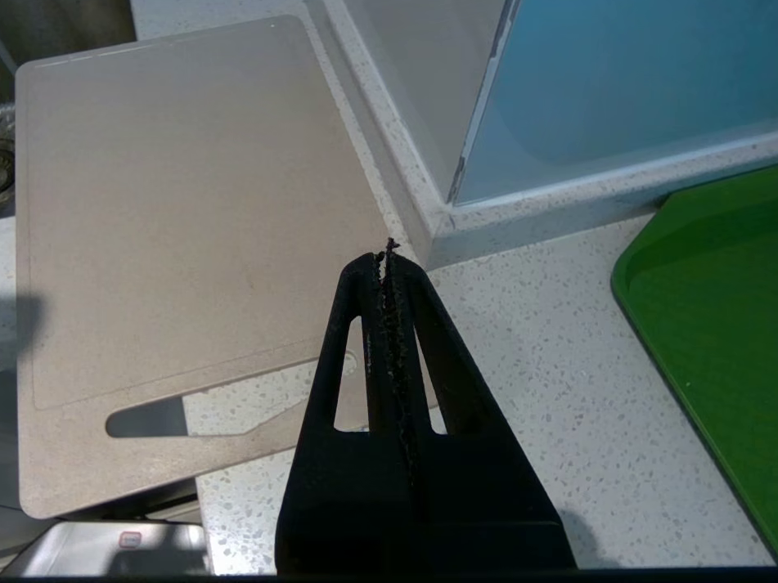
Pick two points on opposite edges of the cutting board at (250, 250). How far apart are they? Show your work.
Physical span ≈ 24.7 cm
Opposite edges: (18, 292), (384, 227)
Span in pixels = √((384 − 18)² + (292 − 227)²) = 372 px
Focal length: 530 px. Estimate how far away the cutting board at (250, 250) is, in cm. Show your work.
Depth = focal length × physical span / span in pixels = 530 × 24.7 / 372 = 35.2 cm
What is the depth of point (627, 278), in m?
0.347
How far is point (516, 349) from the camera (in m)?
0.328
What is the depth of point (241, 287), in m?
0.344
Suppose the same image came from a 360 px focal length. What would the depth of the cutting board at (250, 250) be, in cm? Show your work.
Depth = focal length × physical span / span in pixels = 360 × 24.7 / 372 = 23.9 cm
